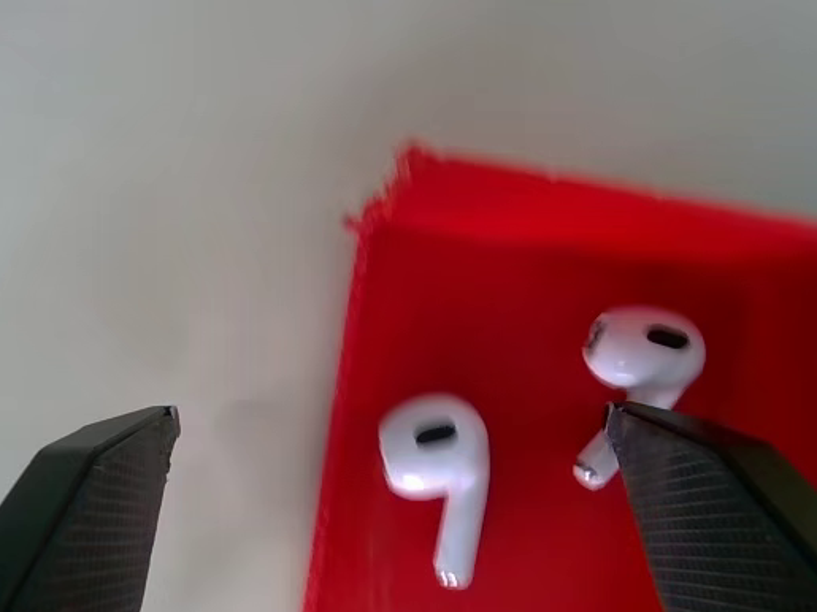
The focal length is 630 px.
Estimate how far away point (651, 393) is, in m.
0.107
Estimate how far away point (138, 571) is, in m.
0.084
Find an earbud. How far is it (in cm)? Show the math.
Position in the image: (433, 444)
Edge pixels: (427, 395), (454, 587)
Size in the image = sqrt((454 - 427)^2 + (587 - 395)^2) = 194 px
Real size: about 3.4 cm
Depth = focal length * real size / size in the image = 630 * 3.4 / 194 = 11.0 cm
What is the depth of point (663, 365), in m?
0.105
